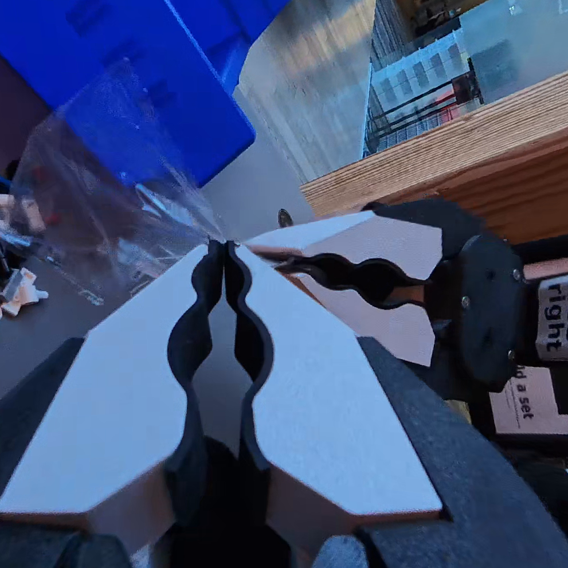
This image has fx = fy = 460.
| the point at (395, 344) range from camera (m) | 0.19 |
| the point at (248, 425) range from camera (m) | 0.08 |
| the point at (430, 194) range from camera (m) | 0.71 |
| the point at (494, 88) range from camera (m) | 3.97 |
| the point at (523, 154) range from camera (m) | 0.65 |
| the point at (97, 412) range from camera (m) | 0.07 |
